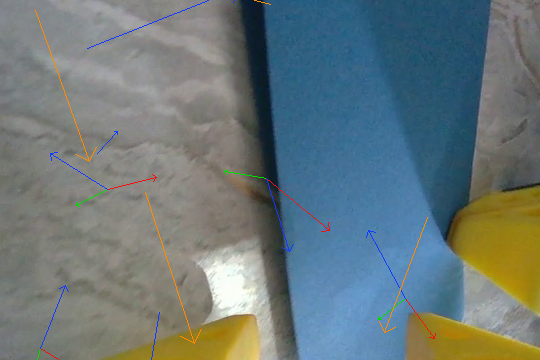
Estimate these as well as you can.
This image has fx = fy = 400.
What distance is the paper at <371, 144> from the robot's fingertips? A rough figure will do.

roughly 5 cm

